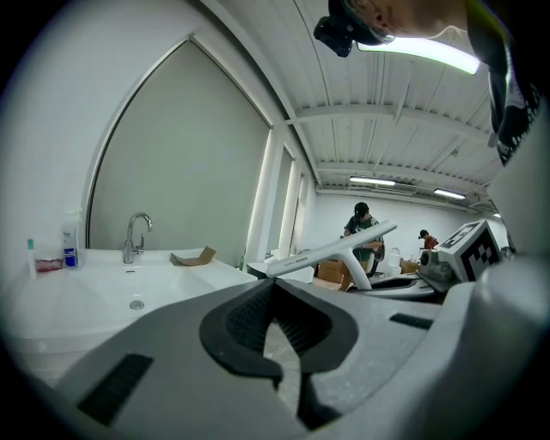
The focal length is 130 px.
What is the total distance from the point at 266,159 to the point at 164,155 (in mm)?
1277

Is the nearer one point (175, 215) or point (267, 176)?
point (175, 215)

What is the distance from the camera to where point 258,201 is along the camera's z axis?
1697mm

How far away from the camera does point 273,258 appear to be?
244.5cm

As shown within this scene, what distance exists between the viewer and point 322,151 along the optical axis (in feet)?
8.79

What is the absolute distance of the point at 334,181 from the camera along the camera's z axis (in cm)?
391.1

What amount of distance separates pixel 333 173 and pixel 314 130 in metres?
1.71

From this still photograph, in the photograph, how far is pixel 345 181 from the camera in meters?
3.77

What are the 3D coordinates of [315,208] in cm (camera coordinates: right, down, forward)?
(138.4, -34.6, 428.3)

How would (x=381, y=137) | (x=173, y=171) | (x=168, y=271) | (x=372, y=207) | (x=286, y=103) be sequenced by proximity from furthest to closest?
(x=372, y=207)
(x=381, y=137)
(x=286, y=103)
(x=173, y=171)
(x=168, y=271)

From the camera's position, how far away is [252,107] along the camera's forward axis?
52.22 inches

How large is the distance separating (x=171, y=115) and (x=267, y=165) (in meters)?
1.25

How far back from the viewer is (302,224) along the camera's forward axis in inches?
131.09

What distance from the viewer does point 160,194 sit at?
71.7 cm

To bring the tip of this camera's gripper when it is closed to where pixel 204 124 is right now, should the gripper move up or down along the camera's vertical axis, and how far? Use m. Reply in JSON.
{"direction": "up", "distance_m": 0.862}

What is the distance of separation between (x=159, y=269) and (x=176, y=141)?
86.6 cm

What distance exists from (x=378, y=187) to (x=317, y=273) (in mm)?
3222

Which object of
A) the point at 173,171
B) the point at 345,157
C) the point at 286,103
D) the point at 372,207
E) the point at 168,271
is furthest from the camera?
the point at 372,207

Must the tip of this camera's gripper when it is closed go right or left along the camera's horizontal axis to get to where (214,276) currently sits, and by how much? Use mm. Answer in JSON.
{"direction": "left", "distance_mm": 325}

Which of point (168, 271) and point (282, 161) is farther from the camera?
point (282, 161)

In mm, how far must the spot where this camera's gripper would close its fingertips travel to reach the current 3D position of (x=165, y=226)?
1047

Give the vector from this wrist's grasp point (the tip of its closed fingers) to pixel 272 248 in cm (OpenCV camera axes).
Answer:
(-4.9, 51.5, 228.4)

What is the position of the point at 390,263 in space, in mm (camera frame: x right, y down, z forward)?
(3242, 1262, 2829)

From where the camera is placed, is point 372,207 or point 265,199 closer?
point 265,199

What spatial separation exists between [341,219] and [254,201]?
3.34 metres

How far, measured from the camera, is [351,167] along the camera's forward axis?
2798mm

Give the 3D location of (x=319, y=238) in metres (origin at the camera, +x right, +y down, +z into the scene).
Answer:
(1.469, 0.664, 4.161)
